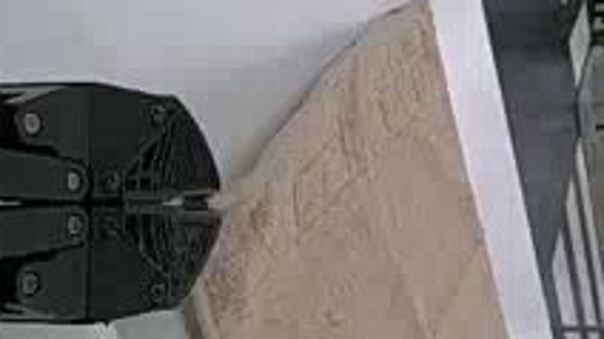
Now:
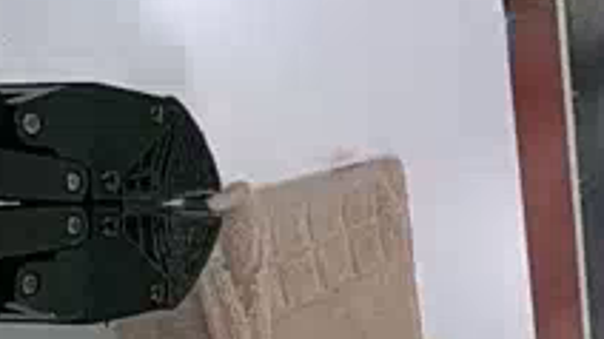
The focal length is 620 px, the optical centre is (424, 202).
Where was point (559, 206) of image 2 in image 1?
hidden
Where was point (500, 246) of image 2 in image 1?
[476, 56]
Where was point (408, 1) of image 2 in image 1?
out of view
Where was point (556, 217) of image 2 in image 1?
hidden
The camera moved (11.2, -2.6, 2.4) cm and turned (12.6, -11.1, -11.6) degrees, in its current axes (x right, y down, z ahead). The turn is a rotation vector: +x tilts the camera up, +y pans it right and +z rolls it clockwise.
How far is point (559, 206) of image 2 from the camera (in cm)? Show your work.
Same point in image 1: hidden, so can't triangulate
Depth ≈ 307.8 cm
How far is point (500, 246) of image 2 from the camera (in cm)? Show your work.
Same point in image 1: (476, 56)
Lens distortion: small
Corrected for the turn = (476, 56) rotated by (-12.6, 11.1, 11.6) degrees = (613, 217)
Disparity in x = 613 - 500 = 113 px
Pixels from centre = 613 - 424 = 189 px
Depth = (focal length × move right - pixels from centre × move ahead) / disparity = (620 × 11.2 - 189 × 2.4) / 113 = (6944 - 453.6) / 113 = 6490.4 / 113 = 57.4 cm
